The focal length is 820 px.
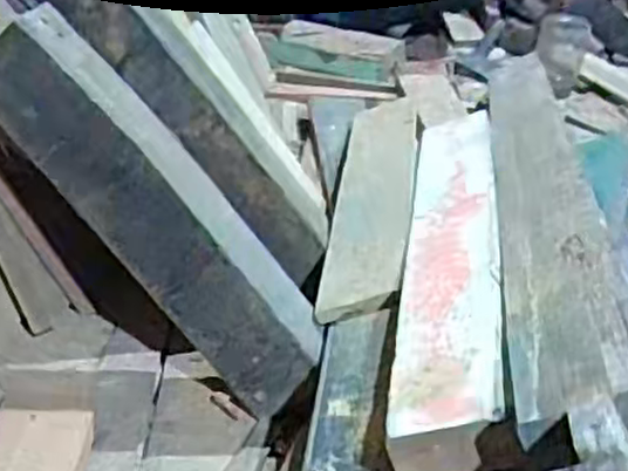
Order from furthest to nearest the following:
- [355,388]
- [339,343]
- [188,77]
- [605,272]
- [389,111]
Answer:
[389,111] → [188,77] → [339,343] → [355,388] → [605,272]

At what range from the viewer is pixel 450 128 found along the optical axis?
50.50 inches

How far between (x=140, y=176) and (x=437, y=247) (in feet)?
1.13

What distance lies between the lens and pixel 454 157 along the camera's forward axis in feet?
3.83

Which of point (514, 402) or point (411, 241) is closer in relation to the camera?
point (514, 402)

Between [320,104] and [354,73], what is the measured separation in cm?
19.6

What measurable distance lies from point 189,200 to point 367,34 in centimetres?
112.2

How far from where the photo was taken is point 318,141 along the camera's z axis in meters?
1.44

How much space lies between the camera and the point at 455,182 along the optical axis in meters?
1.09

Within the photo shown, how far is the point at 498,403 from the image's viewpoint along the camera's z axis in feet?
2.10

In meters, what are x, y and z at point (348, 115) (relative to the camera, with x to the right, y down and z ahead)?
(0.062, -0.218, 1.500)

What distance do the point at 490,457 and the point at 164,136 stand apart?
0.46m

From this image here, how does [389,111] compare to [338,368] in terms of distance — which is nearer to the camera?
[338,368]

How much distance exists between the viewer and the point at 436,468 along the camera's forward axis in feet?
2.16

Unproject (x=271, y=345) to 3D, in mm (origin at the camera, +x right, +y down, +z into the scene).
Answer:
(-47, 119, 887)

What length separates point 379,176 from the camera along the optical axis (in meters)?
1.22

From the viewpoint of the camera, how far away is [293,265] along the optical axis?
1.03 meters

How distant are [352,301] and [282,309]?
7.9 cm

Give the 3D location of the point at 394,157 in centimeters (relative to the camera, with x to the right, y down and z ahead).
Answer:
(12.1, -11.8, 125.6)

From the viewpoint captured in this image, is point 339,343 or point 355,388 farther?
point 339,343

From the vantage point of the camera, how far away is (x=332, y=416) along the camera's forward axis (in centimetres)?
78.2

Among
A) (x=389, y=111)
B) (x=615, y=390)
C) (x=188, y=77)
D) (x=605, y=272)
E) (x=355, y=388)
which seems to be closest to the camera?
(x=615, y=390)

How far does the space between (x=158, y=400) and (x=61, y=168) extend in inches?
11.63
